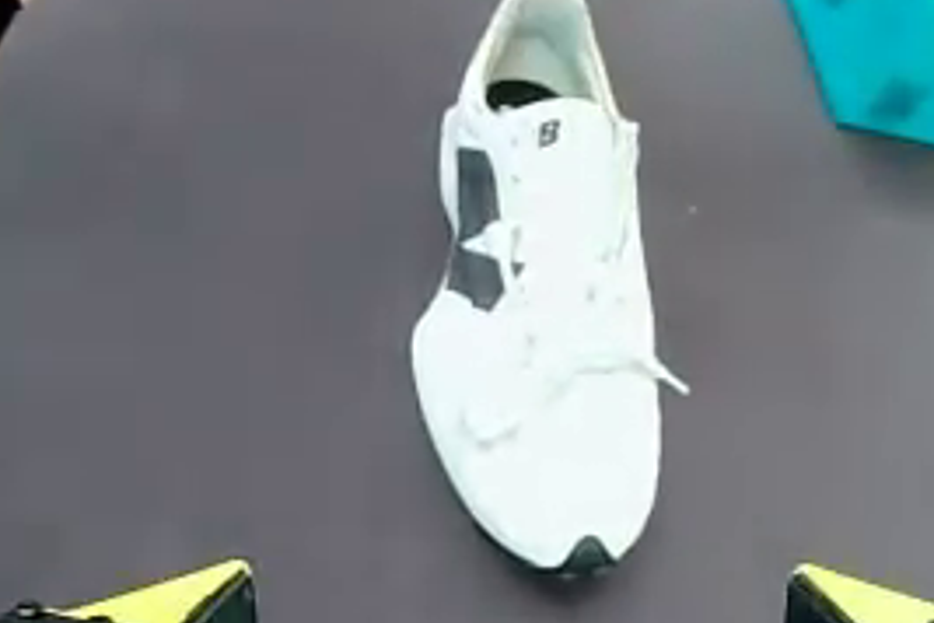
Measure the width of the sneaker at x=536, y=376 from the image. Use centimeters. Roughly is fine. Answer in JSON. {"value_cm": 10}
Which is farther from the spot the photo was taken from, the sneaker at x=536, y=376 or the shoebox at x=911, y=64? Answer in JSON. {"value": "shoebox"}
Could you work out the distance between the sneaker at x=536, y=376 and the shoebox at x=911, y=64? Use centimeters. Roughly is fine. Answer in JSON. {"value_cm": 37}
